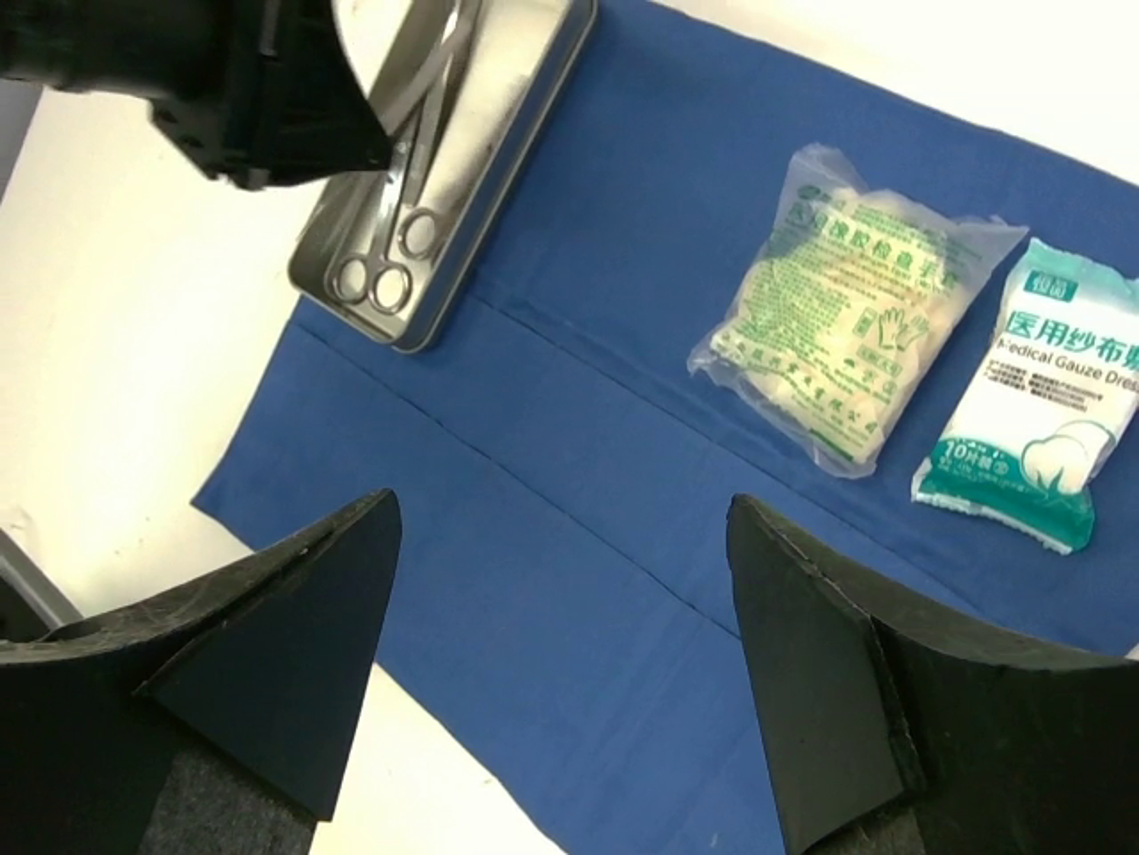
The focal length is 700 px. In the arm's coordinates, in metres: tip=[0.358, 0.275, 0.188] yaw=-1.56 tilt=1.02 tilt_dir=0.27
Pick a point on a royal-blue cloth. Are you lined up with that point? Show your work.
Royal-blue cloth: at (563, 467)
Where the gripper would land, going straight down: (728, 500)
Gap right in the image ≈ -0.079 m
Gap up in the image ≈ 0.015 m
Image right, in the arm's axes = (cos(yaw), sin(yaw)) = (cos(-1.56), sin(-1.56)) = (0.011, -1.000)
Image up, in the arm's axes = (-sin(yaw), cos(yaw)) = (1.000, 0.011)
Move = gap right * image right + gap up * image up = -0.079 * (0.011, -1.000) + 0.015 * (1.000, 0.011) = (0.014, 0.079) m
New position = tip + move = (0.358, 0.275) + (0.014, 0.079) = (0.372, 0.354) m
Length of the move = sqrt(0.014^2 + 0.079^2) = 0.080 m
Lined up (within 0.02 m)? 0.080 >= 0.02, so no
